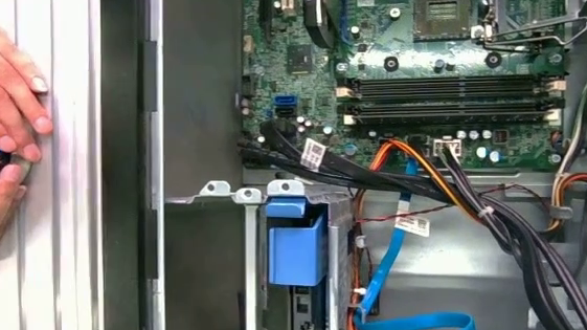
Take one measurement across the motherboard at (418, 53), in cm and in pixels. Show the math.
Real size ≈ 24.6 cm
Edge pixels: (243, 53), (566, 53)
Size in pixels = 566 − 243 = 323 px
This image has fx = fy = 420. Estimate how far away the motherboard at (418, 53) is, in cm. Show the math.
Depth = focal length × real size ÷ size in pixels = 420 × 24.6 ÷ 323 = 32.0 cm
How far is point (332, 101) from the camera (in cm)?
32.7
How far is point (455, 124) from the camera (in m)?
0.306
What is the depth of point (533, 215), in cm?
31.1
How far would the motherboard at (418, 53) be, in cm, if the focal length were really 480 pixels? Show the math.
Depth = focal length × real size ÷ size in pixels = 480 × 24.6 ÷ 323 = 36.6 cm
